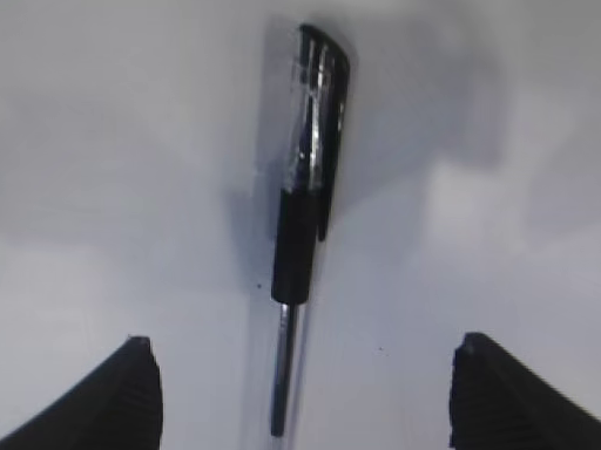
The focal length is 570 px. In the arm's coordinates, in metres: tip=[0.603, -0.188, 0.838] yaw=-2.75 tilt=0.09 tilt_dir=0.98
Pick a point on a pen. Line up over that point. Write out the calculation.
Pen: pixel (323, 68)
Going straight down, the gripper lands at: (309, 276)
Offset right in the picture ≈ 0.002 m
Offset up in the picture ≈ 0.051 m
Picture right, in the arm's axes = (cos(yaw), sin(yaw)) = (cos(-2.75), sin(-2.75)) = (-0.924, -0.382)
Picture up, in the arm's axes = (-sin(yaw), cos(yaw)) = (0.382, -0.924)
Move = offset right × picture right + offset up × picture up = 0.002 × (-0.924, -0.382) + 0.051 × (0.382, -0.924) = (0.018, -0.048) m
Target = tip + move = (0.603, -0.188) + (0.018, -0.048) = (0.621, -0.236) m
Distance to move = √(0.018² + (-0.048)²) = 0.051 m
Already lined up (within 0.02 m)? 0.051 ≥ 0.02, so no
